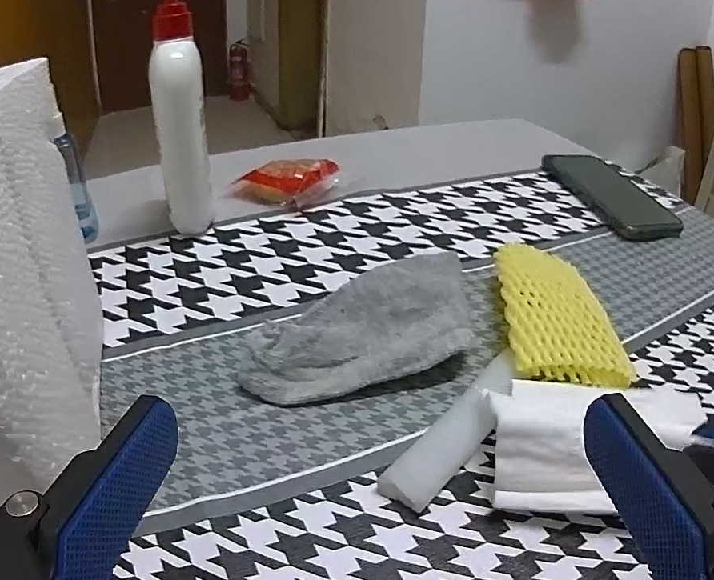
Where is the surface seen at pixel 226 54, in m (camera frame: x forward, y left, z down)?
(3.412, 1.028, -1.799)

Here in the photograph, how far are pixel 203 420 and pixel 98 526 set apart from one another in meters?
0.154

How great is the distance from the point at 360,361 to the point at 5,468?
174 mm

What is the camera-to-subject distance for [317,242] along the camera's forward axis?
35.9 centimetres

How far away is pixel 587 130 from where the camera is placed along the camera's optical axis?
169.6cm

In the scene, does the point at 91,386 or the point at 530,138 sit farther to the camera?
the point at 530,138

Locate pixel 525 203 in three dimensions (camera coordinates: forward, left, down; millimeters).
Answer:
(418, -150, -76)

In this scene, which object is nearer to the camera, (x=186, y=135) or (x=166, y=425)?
(x=166, y=425)

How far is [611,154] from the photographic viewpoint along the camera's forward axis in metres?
1.821

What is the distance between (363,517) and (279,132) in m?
2.904

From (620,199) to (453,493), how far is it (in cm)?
33.8

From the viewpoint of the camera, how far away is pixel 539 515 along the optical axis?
0.601 feet

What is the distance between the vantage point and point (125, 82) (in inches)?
127.07

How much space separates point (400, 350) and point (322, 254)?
12.3cm

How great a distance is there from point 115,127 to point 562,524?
3.575 m

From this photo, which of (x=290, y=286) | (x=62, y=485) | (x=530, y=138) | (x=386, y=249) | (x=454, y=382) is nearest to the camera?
(x=62, y=485)

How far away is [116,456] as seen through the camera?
85 millimetres

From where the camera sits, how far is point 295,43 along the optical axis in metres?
2.555

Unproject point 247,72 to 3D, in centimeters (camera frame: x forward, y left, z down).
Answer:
(337.6, 83.5, -161.4)

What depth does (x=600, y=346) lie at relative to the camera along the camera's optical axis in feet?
0.790

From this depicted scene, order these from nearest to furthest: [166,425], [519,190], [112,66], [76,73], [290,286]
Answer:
[166,425] → [290,286] → [519,190] → [76,73] → [112,66]

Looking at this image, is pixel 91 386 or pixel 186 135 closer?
pixel 91 386

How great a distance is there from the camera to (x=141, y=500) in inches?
3.57
